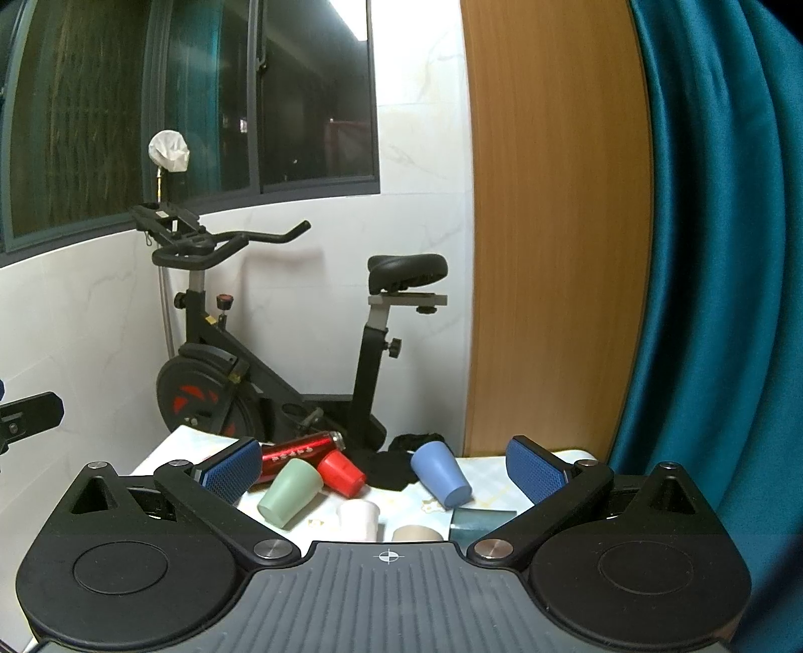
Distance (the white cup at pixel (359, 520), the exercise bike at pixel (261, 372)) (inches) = 29
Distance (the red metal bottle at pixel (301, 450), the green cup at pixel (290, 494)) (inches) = 4
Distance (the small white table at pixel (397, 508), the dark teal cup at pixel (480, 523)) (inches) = 6
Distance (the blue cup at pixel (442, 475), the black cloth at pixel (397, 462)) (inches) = 4
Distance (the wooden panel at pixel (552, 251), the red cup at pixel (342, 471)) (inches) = 19
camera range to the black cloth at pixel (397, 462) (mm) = 655
